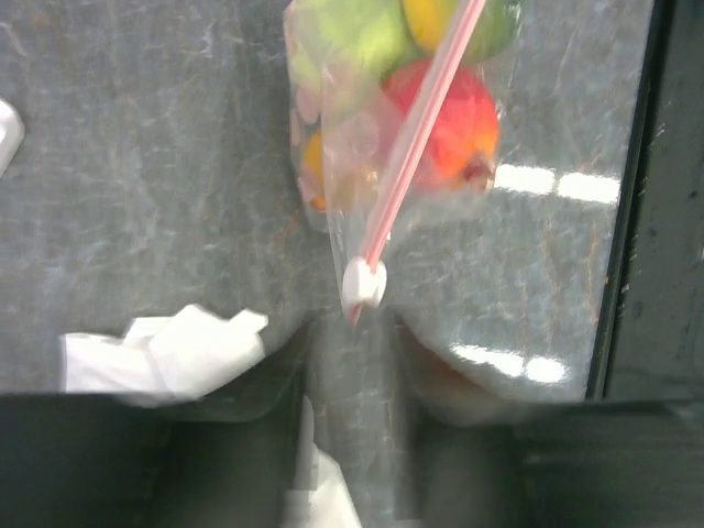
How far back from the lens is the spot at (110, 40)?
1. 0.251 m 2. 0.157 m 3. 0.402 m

3

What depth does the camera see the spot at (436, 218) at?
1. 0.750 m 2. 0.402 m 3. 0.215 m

2

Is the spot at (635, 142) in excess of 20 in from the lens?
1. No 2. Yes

1

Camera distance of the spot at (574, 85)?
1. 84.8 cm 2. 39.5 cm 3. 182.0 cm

2

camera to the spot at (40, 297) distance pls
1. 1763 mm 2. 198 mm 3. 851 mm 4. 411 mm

4

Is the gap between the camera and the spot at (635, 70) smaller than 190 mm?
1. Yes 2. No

2

